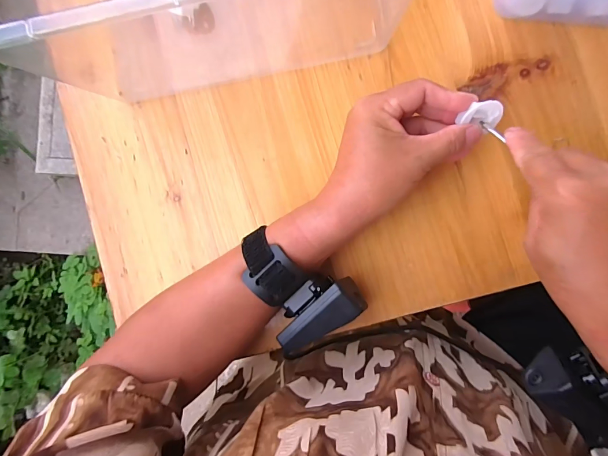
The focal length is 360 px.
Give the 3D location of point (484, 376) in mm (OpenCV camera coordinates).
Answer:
(164, 135, 318)

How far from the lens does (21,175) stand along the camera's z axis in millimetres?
1370

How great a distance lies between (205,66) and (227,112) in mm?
48

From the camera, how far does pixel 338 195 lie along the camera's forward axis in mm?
245

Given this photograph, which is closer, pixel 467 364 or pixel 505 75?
pixel 505 75

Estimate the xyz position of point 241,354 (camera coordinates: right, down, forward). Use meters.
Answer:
(-0.051, 0.105, 0.301)

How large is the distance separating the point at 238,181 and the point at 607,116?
0.312 metres

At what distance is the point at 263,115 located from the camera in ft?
1.036

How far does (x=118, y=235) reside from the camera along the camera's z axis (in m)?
0.335

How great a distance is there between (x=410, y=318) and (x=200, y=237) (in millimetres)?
234

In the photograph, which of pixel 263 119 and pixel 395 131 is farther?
pixel 263 119

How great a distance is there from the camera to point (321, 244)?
24.8 centimetres

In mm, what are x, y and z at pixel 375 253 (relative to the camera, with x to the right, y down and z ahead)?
(62, 22, 304)

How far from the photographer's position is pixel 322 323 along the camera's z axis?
0.268 meters

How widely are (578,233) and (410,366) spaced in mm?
152

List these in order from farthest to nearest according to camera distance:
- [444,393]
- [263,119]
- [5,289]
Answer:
[5,289]
[263,119]
[444,393]

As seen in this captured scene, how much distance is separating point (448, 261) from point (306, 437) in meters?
0.179

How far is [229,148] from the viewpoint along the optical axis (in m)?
0.320

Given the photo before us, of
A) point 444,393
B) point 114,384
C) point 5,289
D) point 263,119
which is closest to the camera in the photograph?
point 114,384

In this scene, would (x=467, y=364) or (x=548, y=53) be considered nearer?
(x=548, y=53)

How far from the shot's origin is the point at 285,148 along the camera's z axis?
31.3cm

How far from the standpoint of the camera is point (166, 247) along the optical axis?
329 mm

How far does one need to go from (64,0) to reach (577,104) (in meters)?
0.468
